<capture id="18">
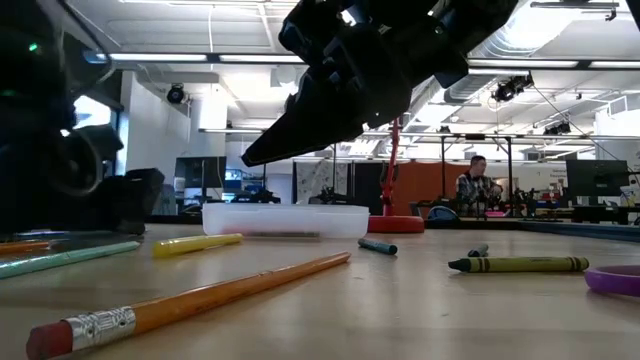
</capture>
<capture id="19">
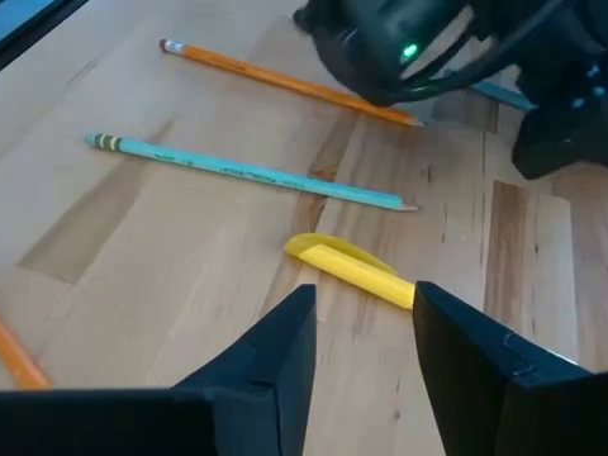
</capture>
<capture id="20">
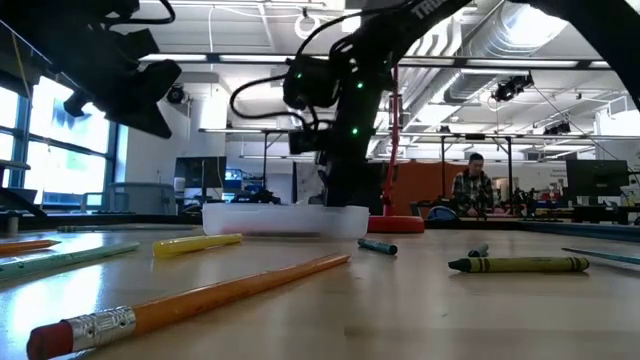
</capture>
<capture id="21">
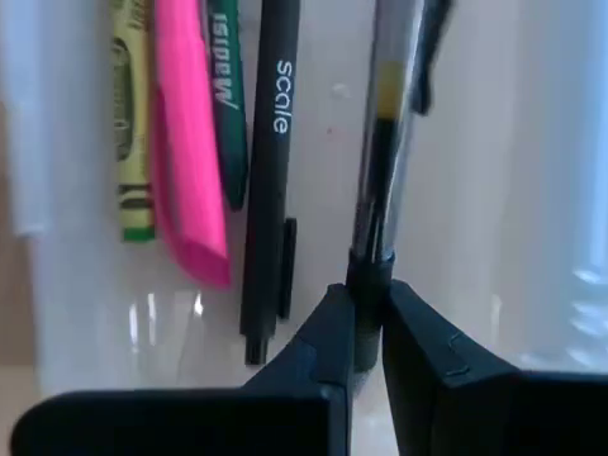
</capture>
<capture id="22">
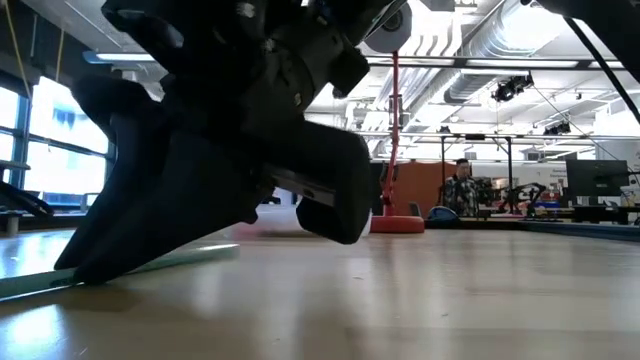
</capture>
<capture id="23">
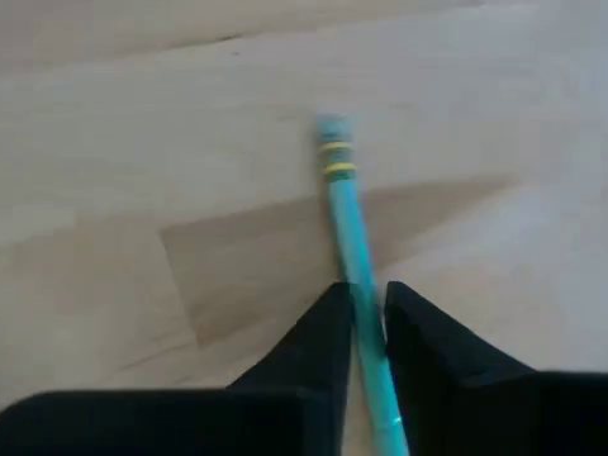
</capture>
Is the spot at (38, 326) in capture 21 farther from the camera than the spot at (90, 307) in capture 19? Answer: nope
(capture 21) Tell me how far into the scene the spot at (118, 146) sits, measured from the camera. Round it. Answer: 4 inches
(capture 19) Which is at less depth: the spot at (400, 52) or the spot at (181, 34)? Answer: the spot at (400, 52)
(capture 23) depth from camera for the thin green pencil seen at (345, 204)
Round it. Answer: 4 inches
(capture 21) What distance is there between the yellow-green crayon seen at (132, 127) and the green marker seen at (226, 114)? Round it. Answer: 1 inch
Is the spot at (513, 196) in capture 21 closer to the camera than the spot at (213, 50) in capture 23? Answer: nope
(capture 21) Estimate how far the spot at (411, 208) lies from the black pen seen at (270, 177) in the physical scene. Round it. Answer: 2 inches
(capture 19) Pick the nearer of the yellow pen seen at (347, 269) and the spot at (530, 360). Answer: the spot at (530, 360)
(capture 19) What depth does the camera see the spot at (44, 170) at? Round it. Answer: 9 inches
